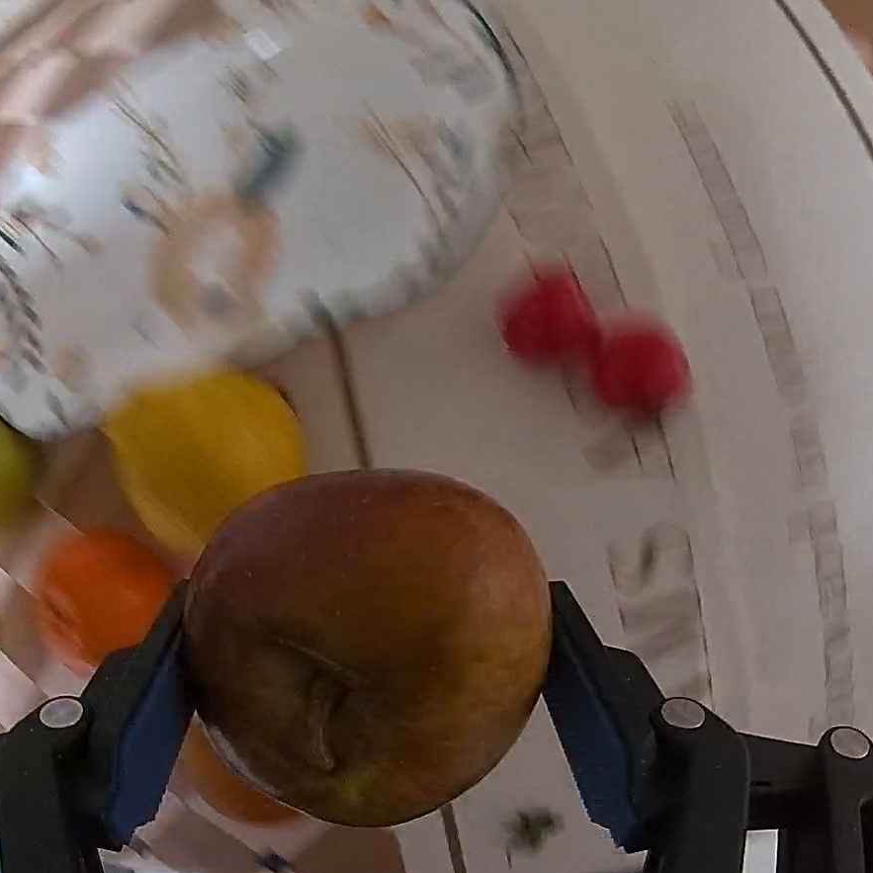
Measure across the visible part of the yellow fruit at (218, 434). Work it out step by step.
True span: about 5.9 cm
Edge pixels: (128, 502), (277, 390)
Span in the image = sqrt((277 - 128)^2 + (502 - 390)^2) = 186 px
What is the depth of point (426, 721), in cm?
7.8
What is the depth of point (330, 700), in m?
0.080
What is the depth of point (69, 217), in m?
0.264
